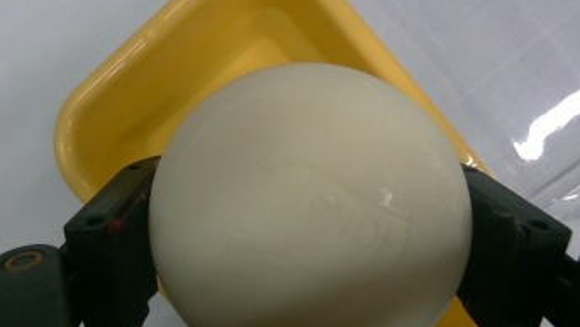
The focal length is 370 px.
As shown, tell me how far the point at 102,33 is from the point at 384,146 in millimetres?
120

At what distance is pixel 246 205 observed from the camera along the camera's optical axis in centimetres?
6.7

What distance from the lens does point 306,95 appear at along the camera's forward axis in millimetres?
70

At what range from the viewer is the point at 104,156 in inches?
4.50

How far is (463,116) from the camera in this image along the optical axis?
137 mm

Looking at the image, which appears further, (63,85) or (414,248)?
(63,85)

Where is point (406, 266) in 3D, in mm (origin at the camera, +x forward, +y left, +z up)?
(69, -21, -19)

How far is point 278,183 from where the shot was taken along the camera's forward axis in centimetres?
6.7

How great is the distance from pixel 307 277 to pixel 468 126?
0.099m

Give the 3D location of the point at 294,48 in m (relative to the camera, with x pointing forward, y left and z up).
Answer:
(0.129, -0.001, 0.040)

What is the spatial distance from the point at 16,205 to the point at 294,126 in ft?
0.441

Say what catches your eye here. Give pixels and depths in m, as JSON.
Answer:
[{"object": "yellow square container", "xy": [160, 77], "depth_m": 0.112}, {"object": "cream-white ball", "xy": [311, 221], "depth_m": 0.066}]

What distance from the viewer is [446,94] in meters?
0.137

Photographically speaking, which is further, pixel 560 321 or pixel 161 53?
pixel 161 53

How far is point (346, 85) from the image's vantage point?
7.2 cm

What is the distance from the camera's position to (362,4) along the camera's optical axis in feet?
0.441

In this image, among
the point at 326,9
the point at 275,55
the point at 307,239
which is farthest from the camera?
the point at 275,55

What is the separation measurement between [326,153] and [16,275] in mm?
57
